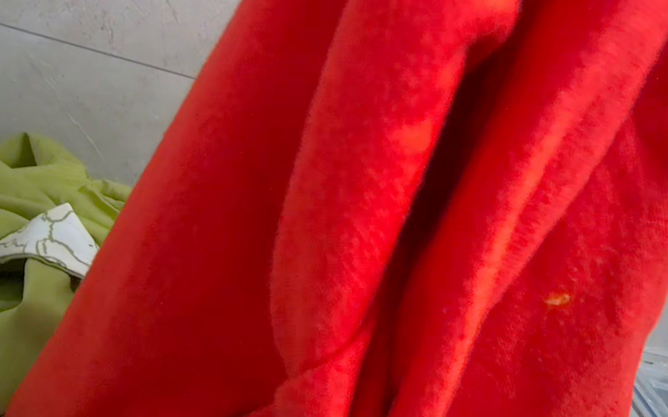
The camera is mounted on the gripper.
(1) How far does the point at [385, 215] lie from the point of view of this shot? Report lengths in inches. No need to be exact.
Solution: 3
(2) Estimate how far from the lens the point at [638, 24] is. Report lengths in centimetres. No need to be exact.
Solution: 7
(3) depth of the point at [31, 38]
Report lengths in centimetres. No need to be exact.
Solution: 41
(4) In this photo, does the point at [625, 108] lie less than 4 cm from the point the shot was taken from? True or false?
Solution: false
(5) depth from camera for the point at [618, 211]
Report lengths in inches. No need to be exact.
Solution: 4
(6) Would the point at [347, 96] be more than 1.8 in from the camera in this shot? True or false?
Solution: true
